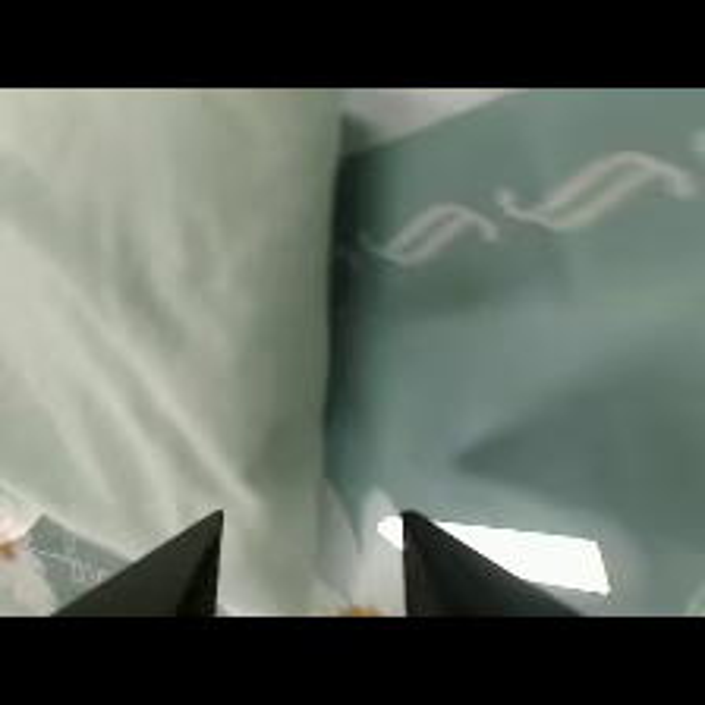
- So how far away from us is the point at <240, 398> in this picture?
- The point at <240, 398> appears at a camera distance of 21.1 cm.
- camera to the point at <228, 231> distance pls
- From the lens, the point at <228, 231> is about 19.3 cm away.
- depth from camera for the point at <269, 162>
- Relative to the camera, the point at <269, 162> sits at a depth of 17.8 cm.
